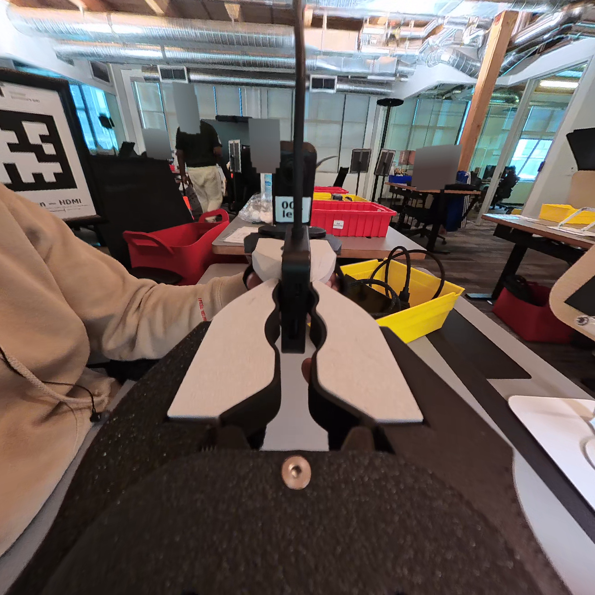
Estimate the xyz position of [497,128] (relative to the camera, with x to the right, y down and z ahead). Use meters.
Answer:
(4.006, -3.379, 4.999)

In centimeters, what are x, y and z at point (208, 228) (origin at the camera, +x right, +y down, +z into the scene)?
(-44.2, -34.1, 123.3)

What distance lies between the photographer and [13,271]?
0.895 ft

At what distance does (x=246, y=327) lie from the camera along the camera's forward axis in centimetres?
9.2

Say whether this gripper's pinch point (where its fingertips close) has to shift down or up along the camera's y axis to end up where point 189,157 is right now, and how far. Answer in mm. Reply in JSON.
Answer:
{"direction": "up", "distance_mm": 1614}

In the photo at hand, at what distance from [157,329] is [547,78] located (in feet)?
22.11

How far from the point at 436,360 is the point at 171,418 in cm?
51.1

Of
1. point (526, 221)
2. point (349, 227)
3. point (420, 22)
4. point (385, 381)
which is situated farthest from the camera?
point (420, 22)

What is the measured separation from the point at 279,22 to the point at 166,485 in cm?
671.7

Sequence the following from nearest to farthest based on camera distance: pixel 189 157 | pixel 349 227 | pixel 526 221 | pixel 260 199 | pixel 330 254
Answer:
pixel 330 254
pixel 349 227
pixel 260 199
pixel 526 221
pixel 189 157

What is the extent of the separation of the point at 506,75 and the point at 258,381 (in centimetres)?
713.4

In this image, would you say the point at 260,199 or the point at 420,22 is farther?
the point at 420,22

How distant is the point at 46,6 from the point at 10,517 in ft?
22.92

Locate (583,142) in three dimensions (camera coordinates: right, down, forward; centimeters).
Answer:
(158.4, -85.9, 138.3)

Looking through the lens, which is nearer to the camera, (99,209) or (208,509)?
(208,509)

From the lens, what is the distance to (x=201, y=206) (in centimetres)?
318.1

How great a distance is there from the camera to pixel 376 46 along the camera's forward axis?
14.796 ft

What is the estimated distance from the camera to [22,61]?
155.72 inches

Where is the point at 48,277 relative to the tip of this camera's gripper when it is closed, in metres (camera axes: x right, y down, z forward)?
(-0.306, -0.017, 0.164)

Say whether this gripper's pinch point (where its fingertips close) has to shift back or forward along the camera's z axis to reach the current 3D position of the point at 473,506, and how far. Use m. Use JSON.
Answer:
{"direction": "back", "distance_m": 0.098}

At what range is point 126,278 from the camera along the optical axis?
0.40 meters

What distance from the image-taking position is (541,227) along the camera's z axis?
163.4 centimetres

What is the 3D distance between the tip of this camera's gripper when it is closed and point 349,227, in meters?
0.92

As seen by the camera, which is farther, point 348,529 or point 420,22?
point 420,22

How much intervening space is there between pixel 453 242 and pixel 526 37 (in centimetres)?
252.5

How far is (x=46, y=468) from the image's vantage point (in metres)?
0.26

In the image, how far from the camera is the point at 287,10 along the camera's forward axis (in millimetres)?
4185
